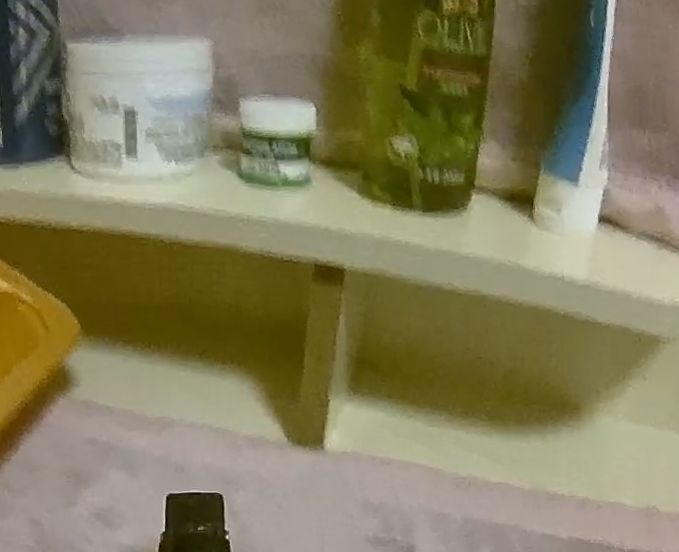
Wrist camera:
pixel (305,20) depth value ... 32.5 centimetres
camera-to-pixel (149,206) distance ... 28.3 centimetres
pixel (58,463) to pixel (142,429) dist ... 4.1 centimetres
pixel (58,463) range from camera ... 27.7 centimetres
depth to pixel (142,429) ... 30.5 centimetres
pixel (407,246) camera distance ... 26.8 centimetres
